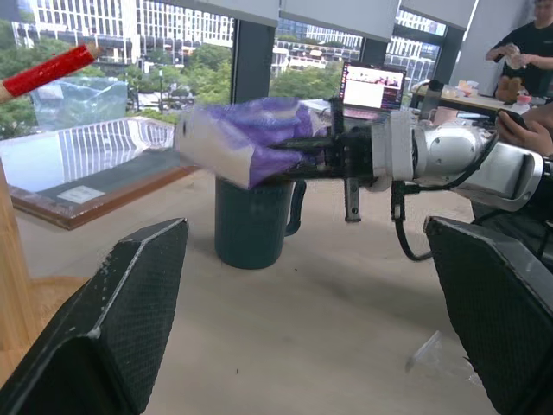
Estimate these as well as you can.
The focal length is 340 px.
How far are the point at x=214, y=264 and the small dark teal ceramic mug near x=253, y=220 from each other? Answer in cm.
6.3
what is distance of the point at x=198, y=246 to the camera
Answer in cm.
37.0
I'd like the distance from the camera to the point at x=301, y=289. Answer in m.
0.325
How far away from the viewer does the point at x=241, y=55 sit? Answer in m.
1.013
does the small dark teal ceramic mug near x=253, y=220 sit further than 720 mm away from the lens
No
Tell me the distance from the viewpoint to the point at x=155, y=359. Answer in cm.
7.5
